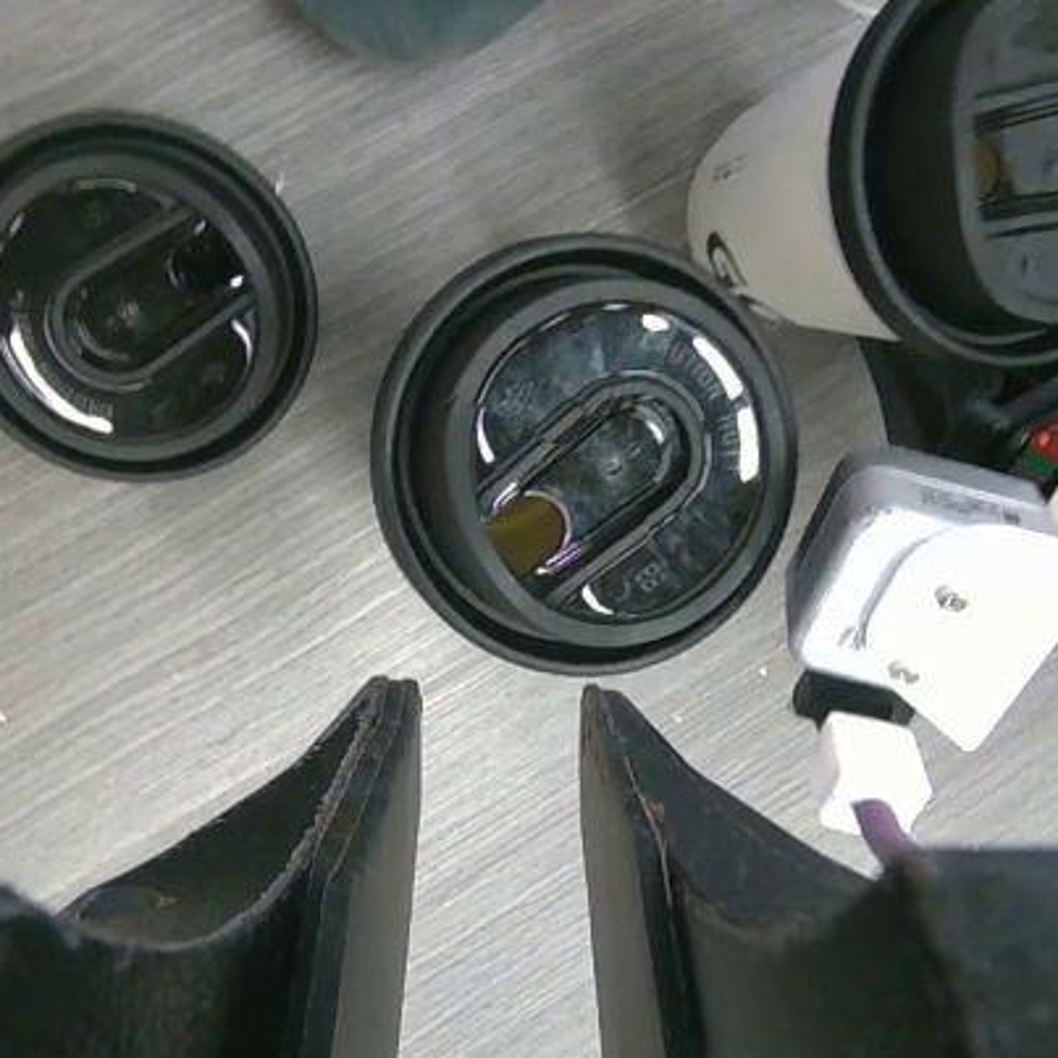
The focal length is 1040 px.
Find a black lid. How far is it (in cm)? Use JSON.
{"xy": [124, 276], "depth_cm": 23.9}
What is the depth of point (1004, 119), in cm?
20.5
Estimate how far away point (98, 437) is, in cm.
24.9
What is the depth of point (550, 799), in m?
0.344
